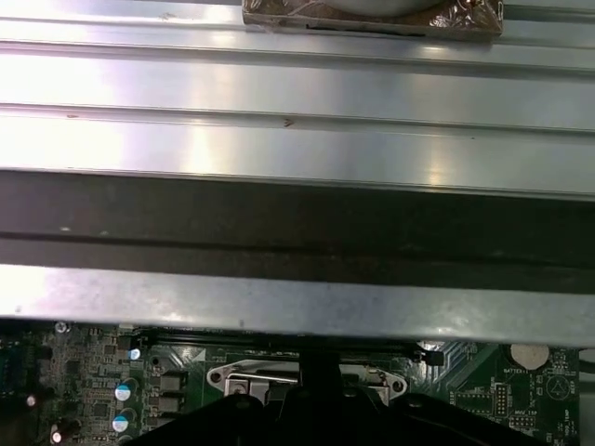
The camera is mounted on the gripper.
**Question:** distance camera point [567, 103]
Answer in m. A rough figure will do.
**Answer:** 0.23 meters

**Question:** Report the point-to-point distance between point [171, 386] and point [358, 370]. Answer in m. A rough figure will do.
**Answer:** 0.09 meters

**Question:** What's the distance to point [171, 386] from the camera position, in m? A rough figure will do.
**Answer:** 0.18 meters

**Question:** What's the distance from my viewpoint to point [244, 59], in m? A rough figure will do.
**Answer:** 0.23 meters

